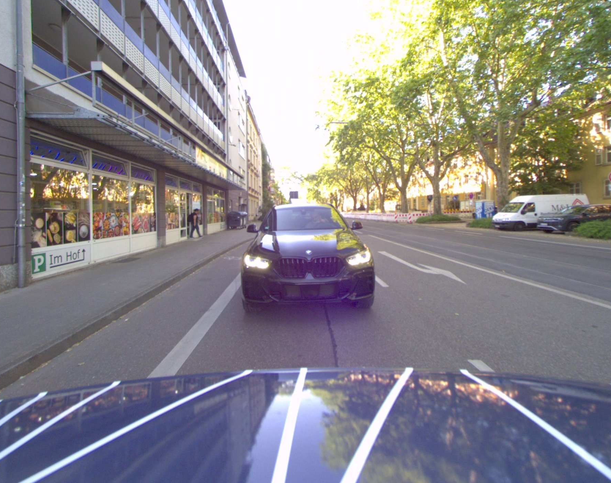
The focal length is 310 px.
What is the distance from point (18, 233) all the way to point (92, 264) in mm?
2590

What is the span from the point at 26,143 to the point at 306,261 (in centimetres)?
619

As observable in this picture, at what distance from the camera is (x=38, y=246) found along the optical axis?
6.33 m

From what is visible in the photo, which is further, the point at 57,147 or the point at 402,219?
the point at 402,219

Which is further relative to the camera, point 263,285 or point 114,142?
point 114,142

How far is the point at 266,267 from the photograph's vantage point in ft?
13.6

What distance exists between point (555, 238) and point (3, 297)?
21487 mm

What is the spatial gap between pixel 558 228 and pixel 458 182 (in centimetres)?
3634

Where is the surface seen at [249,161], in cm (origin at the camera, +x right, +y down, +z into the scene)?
(-702, -1012, 3838)

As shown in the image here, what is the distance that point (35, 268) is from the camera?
6286 mm

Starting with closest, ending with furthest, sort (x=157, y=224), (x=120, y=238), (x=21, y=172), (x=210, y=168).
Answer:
(x=21, y=172), (x=120, y=238), (x=157, y=224), (x=210, y=168)

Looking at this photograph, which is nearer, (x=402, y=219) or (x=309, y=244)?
(x=309, y=244)

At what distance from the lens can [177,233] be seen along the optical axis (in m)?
14.1

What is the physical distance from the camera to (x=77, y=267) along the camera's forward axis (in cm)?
749

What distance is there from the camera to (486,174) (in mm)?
43259

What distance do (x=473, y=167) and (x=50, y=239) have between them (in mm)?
51430

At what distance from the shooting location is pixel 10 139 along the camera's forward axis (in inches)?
210

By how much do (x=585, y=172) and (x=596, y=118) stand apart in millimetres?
4897

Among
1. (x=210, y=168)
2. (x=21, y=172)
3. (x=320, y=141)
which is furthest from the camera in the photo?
(x=320, y=141)

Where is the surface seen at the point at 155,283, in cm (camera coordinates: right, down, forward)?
(-335, 91, 706)

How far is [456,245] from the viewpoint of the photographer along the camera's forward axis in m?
13.5

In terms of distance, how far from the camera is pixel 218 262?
10.8 m

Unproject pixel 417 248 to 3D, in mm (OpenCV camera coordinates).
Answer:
(4535, 244, 12727)
